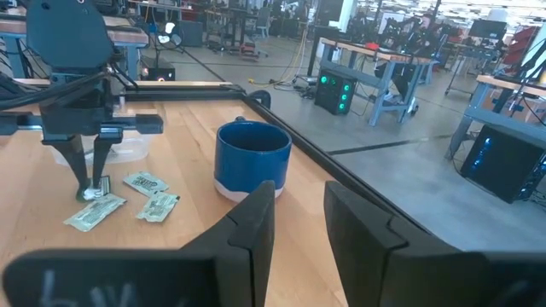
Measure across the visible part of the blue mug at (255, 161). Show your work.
Real size ≈ 9.4 cm
Opposite edges: (215, 155), (287, 167)
Size in pixels = √((287 − 215)² + (167 − 155)²) = 73 px
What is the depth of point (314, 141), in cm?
260.5
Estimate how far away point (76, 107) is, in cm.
28.1
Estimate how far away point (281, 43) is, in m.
4.957
